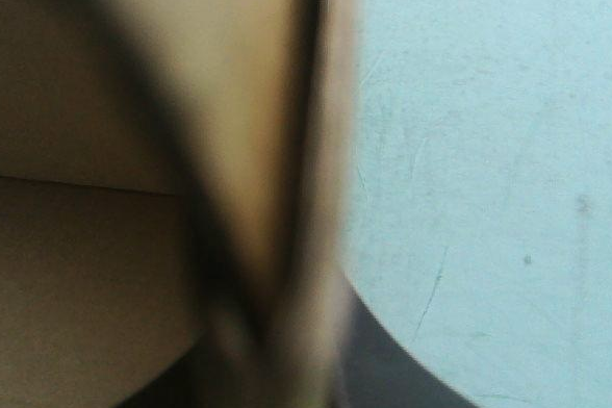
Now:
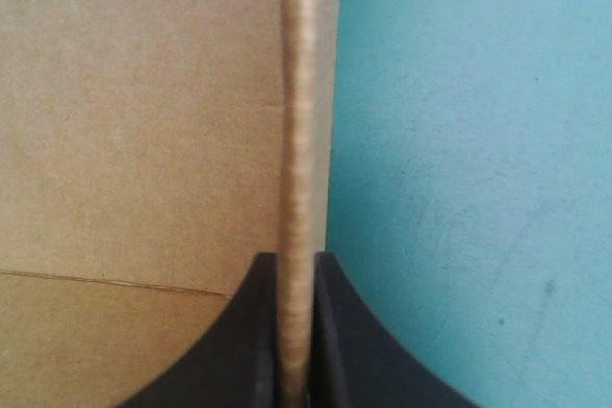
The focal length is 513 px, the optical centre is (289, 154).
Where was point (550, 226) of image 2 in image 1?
[562, 127]
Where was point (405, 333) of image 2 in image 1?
[381, 297]
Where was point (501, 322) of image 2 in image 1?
[526, 261]
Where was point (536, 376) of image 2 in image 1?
[599, 337]
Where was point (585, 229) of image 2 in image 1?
[609, 127]
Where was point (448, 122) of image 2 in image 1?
[405, 20]
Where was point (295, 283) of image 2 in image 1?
moved
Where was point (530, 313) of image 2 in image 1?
[565, 244]
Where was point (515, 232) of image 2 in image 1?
[519, 138]
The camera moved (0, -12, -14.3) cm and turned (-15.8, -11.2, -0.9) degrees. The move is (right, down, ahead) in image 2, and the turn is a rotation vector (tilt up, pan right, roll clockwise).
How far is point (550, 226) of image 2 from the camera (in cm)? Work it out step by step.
Same point in image 1: (562, 127)
Lens distortion: small
Corrected for the turn = (562, 127) rotated by (15.8, 11.2, 0.9) degrees = (732, -30)
Disparity in y = -30 - 226 = -256 px
Pixels from centre = -30 - 154 = -184 px
Depth = (focal length * move down - pixels from centre * move ahead) / disparity = (513 * (-12) - (-184) * (-14.3)) / (-256) = (-6156 - 2631.2) / (-256) = -8787.2 / (-256) = 34.3 cm
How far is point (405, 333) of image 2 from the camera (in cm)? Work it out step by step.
Same point in image 1: (381, 297)
Lens distortion: small
Corrected for the turn = (381, 297) rotated by (15.8, 11.2, 0.9) degrees = (483, 158)
Disparity in y = 158 - 333 = -175 px
Pixels from centre = 158 - 154 = 4 px
Depth = (focal length * move down - pixels from centre * move ahead) / disparity = (513 * (-12) - 4 * (-14.3)) / (-175) = (-6156 - (-57.2)) / (-175) = -6098.8 / (-175) = 34.9 cm
